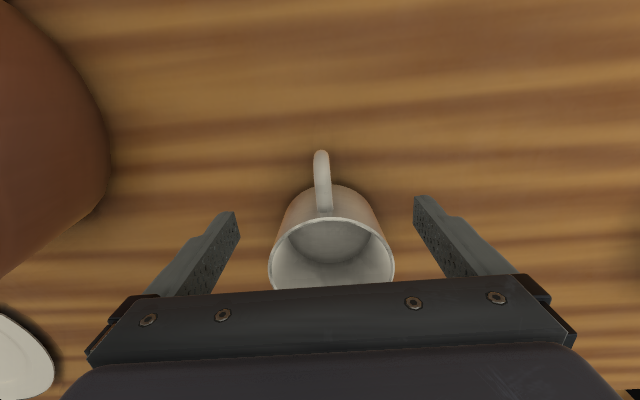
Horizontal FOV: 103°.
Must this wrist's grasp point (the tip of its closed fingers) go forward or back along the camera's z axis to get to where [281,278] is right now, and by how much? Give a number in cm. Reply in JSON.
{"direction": "forward", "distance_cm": 3.9}

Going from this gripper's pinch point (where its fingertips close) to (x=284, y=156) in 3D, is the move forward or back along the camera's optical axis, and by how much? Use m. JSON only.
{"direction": "forward", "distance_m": 0.055}

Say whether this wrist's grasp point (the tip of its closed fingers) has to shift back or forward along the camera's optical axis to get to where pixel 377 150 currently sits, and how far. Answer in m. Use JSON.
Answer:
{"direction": "forward", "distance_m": 0.052}

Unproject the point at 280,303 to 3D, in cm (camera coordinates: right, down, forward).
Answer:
(-1.1, 2.8, 7.1)

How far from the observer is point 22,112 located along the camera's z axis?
0.15 m

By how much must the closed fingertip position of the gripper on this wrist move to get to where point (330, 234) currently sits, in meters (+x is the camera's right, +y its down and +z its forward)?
(0.007, 0.021, 0.079)

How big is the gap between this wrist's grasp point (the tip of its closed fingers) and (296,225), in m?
0.02

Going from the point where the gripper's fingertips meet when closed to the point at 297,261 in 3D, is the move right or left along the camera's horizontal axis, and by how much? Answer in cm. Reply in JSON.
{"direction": "left", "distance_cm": 2.3}

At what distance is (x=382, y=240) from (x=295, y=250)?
0.342 feet

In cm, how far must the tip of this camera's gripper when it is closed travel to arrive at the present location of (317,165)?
3.4

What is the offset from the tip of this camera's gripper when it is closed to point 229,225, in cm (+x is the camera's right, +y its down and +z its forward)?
(-5.6, 0.4, -1.2)

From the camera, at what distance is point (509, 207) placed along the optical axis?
23.6cm

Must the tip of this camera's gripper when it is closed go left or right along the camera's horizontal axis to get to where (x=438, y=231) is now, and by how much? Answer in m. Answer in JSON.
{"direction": "right", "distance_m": 0.054}

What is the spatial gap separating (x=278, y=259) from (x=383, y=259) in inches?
3.26

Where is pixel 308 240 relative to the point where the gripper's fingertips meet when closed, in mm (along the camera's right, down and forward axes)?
(-13, 28, 83)

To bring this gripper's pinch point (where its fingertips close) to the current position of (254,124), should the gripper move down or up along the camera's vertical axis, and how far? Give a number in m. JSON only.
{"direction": "up", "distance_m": 0.072}

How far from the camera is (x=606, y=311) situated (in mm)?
287

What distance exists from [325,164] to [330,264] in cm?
12.4

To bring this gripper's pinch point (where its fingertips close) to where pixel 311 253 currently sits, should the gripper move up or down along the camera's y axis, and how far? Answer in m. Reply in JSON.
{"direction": "down", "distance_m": 0.041}

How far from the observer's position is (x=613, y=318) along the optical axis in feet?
0.95
